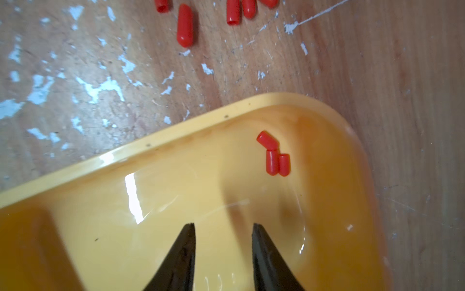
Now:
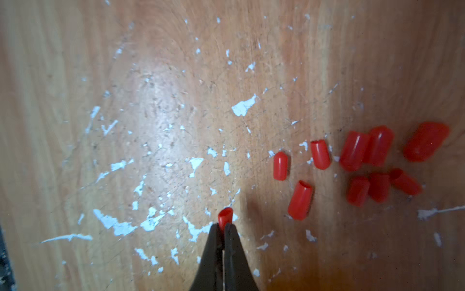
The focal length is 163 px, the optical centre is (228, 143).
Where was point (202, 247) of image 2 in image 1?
[107, 106]
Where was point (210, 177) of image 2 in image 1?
[96, 27]
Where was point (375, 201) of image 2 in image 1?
[251, 23]
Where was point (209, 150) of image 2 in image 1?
out of view
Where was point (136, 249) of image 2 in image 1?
[31, 130]
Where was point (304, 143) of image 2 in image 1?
out of view
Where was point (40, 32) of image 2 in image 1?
out of view
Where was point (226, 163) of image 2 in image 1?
[109, 8]
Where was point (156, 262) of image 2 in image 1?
[58, 139]
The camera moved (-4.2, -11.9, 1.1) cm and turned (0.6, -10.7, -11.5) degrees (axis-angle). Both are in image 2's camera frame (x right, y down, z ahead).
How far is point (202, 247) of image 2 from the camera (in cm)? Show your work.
Same point in image 1: (107, 106)
Lens distortion: small, but non-square pixels can throw off triangulation
Depth by eye: about 13.1 cm
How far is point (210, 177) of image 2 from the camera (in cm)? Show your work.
Same point in image 1: (96, 27)
Lens distortion: small, but non-square pixels can throw off triangulation
Depth by eye: about 12.5 cm
